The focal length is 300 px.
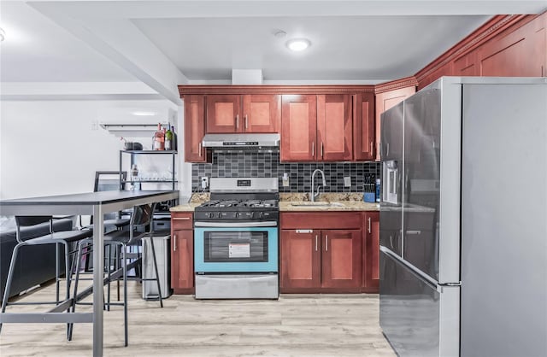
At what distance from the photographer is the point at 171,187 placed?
12.5 ft

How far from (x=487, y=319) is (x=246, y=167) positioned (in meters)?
2.71

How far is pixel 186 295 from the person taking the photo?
3078 millimetres

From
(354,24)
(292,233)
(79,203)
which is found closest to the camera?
(79,203)

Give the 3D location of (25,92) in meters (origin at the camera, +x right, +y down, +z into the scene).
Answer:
(-3.07, -1.06, 3.70)

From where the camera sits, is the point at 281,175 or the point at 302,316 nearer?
the point at 302,316

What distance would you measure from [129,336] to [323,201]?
7.78 feet

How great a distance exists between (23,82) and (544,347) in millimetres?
5352

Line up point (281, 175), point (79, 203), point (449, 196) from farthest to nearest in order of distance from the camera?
point (281, 175) → point (79, 203) → point (449, 196)

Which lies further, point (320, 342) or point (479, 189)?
point (320, 342)

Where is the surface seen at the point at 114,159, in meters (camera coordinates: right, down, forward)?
(-2.17, -0.26, 4.06)

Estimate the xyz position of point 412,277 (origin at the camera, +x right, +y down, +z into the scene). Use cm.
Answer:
(82, 58, 177)

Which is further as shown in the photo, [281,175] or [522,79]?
[281,175]

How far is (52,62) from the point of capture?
121 inches

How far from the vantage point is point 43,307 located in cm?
278

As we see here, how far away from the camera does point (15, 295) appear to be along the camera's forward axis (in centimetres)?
296

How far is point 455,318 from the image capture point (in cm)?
149

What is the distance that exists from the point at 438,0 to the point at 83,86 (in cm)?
388

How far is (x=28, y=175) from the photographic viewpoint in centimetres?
410

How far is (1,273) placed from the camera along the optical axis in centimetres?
273

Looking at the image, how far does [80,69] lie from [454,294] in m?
3.90

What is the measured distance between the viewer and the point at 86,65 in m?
3.13

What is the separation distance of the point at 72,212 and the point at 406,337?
2229 millimetres
